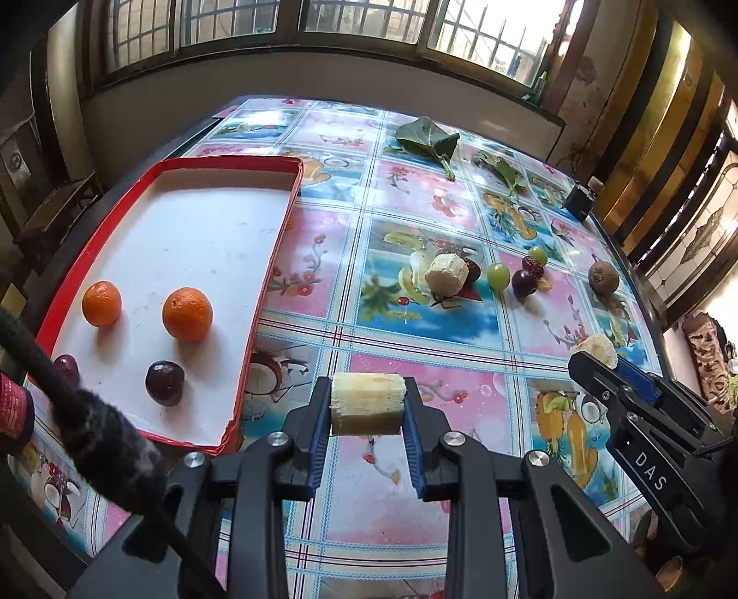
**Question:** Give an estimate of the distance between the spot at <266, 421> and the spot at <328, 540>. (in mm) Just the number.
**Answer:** 82

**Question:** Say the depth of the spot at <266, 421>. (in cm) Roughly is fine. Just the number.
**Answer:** 16

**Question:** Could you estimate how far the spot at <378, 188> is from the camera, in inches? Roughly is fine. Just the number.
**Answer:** 12

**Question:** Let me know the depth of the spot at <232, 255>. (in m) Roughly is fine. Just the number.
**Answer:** 0.22

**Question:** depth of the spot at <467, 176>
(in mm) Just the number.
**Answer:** 391

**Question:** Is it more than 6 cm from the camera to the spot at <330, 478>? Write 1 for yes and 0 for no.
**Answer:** 1

